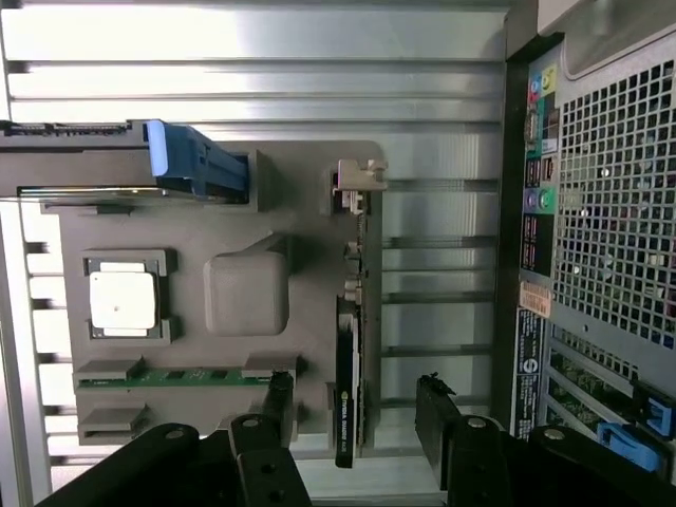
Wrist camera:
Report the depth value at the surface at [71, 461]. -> That's 30.7 centimetres.
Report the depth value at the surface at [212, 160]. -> That's 17.1 centimetres.
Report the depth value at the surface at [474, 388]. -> That's 30.7 centimetres.
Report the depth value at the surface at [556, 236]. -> That's 23.7 centimetres.
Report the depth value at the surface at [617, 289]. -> That's 19.1 centimetres.
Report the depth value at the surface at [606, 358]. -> That's 19.8 centimetres.
